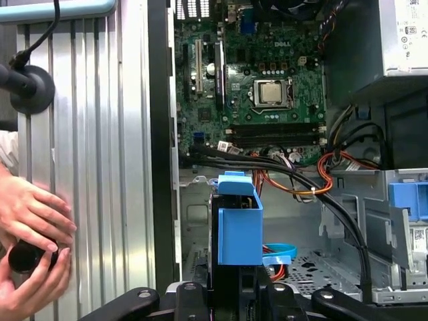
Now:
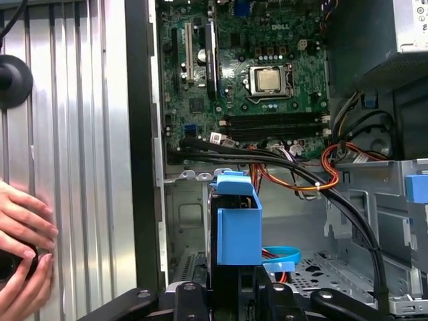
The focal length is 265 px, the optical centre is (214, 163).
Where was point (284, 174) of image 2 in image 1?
[283, 179]
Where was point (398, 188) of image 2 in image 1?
[382, 194]
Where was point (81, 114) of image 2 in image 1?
[98, 120]
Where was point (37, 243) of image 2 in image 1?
[57, 237]
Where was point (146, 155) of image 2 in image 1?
[164, 162]
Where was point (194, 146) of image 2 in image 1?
[202, 152]
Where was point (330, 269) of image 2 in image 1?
[323, 265]
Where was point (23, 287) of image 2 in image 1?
[46, 277]
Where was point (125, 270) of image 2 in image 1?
[137, 263]
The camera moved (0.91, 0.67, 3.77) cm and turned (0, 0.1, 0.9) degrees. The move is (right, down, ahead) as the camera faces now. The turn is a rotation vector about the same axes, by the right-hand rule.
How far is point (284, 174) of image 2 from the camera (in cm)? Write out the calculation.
Match in image 1: (283, 179)
Lens distortion: small
With the camera's turn undone = (283, 179) rotated by (0, -0.1, -0.9) degrees = (283, 178)
Shift in y = 178 - 174 = 4 px, too small to triangulate
Depth by eye ≈ 40.6 cm
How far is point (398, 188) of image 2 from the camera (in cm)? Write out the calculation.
Match in image 1: (382, 194)
Lens distortion: small
With the camera's turn undone = (382, 194) rotated by (0, -0.1, -0.9) degrees = (382, 191)
Shift in x = 382 - 398 = -16 px
Pixels from centre = 382 - 214 = 168 px
Depth = (focal length * move right - pixels from centre * move ahead) / shift = (265 * 0.91 - 168 * 3.77) / (-16) = (241.15 - 633.36) / (-16) = -392.21 / (-16) = 24.5 cm
